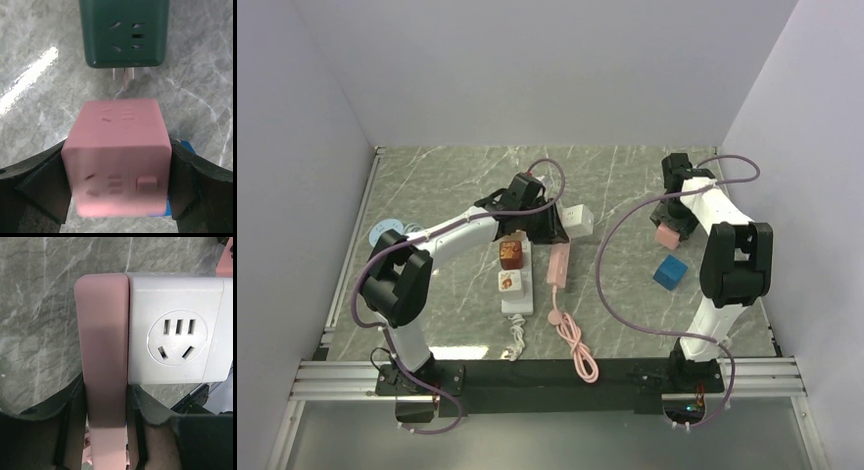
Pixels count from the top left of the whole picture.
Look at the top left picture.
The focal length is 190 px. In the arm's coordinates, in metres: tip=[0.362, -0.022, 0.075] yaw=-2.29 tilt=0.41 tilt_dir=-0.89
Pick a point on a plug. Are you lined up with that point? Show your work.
Plug: at (116, 160)
Going straight down, the gripper lands at: (120, 139)
Offset right in the image ≈ -0.003 m
Offset up in the image ≈ 0.016 m, after correcting for the viewing angle (in raw pixels, the point is below the landing spot)
Image right, in the arm's axes = (cos(yaw), sin(yaw)) = (cos(-2.29), sin(-2.29)) = (-0.659, -0.752)
Image up, in the arm's axes = (-sin(yaw), cos(yaw)) = (0.752, -0.659)
Move = offset right × image right + offset up × image up = -0.003 × (-0.659, -0.752) + 0.016 × (0.752, -0.659) = (0.014, -0.008) m
New position = tip + move = (0.362, -0.022) + (0.014, -0.008) = (0.376, -0.030) m
Length of the move = √(0.014² + (-0.008)²) = 0.016 m
Lined up (within 0.02 m)? 0.016 < 0.02, so yes
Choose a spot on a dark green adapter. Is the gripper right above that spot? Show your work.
Dark green adapter: at (124, 31)
Going straight down, the gripper lands at: (120, 139)
Offset right in the image ≈ 0.004 m
Offset up in the image ≈ 0.077 m
Image right, in the arm's axes = (cos(yaw), sin(yaw)) = (cos(-2.29), sin(-2.29)) = (-0.659, -0.752)
Image up, in the arm's axes = (-sin(yaw), cos(yaw)) = (0.752, -0.659)
Move = offset right × image right + offset up × image up = 0.004 × (-0.659, -0.752) + 0.077 × (0.752, -0.659) = (0.055, -0.054) m
New position = tip + move = (0.362, -0.022) + (0.055, -0.054) = (0.417, -0.076) m
Length of the move = √(0.055² + (-0.054)²) = 0.077 m
Lined up (within 0.02 m)? 0.077 ≥ 0.02, so no
